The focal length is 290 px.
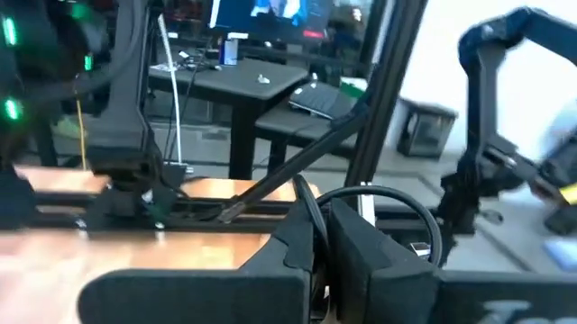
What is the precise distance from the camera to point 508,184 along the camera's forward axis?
0.506 meters

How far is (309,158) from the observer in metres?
0.461

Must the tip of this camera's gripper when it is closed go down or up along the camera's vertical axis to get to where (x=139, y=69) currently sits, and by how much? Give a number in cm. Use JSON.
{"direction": "up", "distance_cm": 14.5}

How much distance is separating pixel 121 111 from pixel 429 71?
326.2cm

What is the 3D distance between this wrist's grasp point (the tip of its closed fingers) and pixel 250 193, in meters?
0.369

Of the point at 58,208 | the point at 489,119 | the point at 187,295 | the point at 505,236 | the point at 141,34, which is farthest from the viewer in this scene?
the point at 505,236

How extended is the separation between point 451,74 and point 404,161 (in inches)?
40.09

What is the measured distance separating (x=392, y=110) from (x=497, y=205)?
14.88 inches

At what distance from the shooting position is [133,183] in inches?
17.12

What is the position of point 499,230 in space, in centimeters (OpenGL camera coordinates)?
(154.4, -49.2, -214.5)

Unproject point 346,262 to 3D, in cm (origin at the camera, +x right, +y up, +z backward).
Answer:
(1.3, -2.3, -6.9)

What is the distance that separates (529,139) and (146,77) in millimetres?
3280

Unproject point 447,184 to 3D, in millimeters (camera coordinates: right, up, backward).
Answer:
(316, -39, -585)

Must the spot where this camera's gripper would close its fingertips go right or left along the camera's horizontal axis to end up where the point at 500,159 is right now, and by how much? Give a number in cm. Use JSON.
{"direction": "right", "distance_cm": 35.3}

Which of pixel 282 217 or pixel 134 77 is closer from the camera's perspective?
pixel 134 77

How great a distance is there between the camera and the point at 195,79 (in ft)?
2.746

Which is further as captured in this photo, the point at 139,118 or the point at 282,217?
the point at 282,217

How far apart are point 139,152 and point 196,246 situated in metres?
0.164

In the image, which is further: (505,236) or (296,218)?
(505,236)

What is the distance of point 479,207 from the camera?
0.571 meters

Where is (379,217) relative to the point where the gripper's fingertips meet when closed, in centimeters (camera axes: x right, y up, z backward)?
(16.3, -8.4, -46.3)

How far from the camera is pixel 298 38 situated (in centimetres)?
101.2

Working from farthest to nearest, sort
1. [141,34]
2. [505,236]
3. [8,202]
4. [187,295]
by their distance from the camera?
[505,236], [141,34], [8,202], [187,295]

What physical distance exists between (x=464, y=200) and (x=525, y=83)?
2.717 meters

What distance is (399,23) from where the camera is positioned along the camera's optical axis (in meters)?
0.394

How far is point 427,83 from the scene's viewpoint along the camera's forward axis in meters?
3.080

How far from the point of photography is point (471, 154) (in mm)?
546
